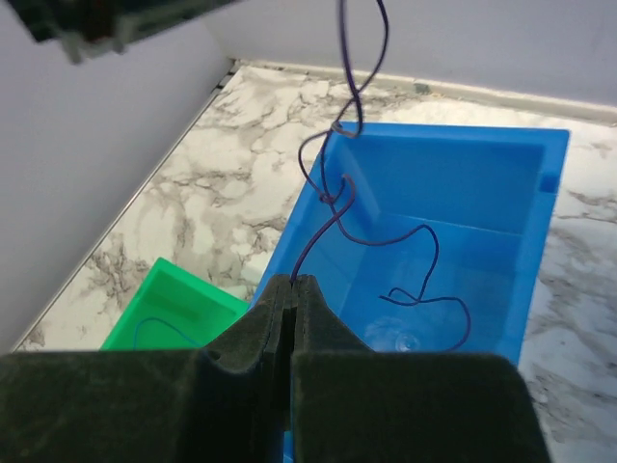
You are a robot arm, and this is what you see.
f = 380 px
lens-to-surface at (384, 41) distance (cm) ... 40.1
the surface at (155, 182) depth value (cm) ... 53.1
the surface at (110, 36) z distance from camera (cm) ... 9.3
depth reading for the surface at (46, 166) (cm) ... 49.1
